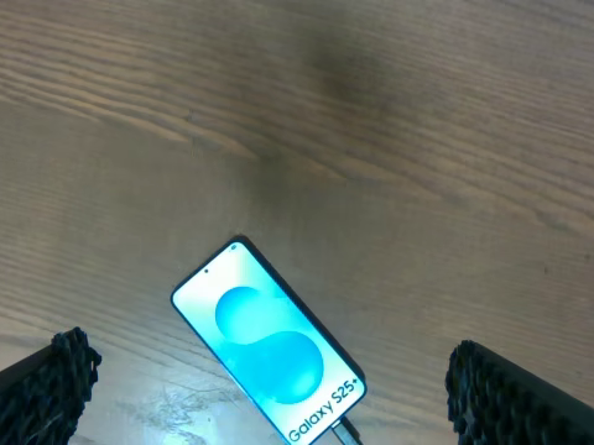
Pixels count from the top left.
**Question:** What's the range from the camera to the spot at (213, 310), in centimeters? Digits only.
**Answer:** 30.9

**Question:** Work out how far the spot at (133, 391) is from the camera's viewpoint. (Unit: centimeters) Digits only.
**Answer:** 30.4

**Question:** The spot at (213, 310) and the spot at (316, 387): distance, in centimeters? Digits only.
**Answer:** 9.8

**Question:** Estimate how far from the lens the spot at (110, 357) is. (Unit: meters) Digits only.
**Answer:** 0.305

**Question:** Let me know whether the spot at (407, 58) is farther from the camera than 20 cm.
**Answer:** yes

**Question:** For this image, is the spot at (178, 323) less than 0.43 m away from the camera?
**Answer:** yes

